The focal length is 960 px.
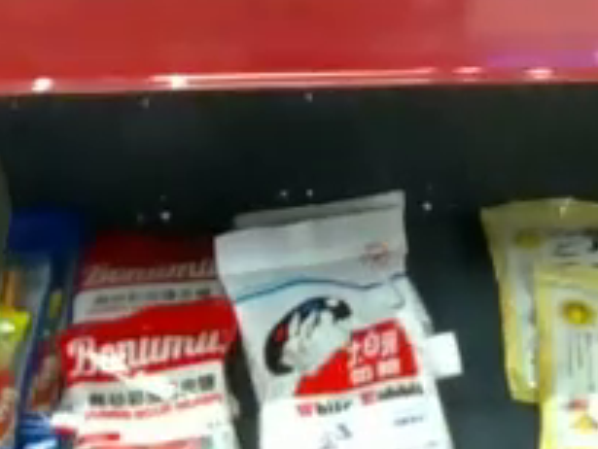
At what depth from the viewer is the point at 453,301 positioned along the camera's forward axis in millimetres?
722

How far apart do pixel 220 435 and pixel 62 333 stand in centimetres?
14.0

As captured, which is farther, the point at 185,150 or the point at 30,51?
the point at 185,150

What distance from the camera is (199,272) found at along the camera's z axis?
0.720 metres

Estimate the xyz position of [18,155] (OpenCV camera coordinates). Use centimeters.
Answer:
(-21.2, -5.2, 73.3)

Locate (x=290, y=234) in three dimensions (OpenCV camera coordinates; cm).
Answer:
(-0.6, 0.8, 68.4)

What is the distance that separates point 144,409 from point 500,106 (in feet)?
1.121

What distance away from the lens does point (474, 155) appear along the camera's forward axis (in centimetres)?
74.9

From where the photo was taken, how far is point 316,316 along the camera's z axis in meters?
0.655

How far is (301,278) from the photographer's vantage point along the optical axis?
2.205ft

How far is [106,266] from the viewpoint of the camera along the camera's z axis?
2.447 ft

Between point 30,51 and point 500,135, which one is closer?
point 30,51

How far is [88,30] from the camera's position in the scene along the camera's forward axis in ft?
1.010

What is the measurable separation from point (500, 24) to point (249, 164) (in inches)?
17.72

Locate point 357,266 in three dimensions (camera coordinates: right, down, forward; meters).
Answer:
(0.042, 0.030, 0.684)

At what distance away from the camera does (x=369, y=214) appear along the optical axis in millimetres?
700

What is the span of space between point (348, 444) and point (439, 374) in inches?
3.38

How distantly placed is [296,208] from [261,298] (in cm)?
9.7

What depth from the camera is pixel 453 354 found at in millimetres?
658

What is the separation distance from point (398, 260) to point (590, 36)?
0.392 metres
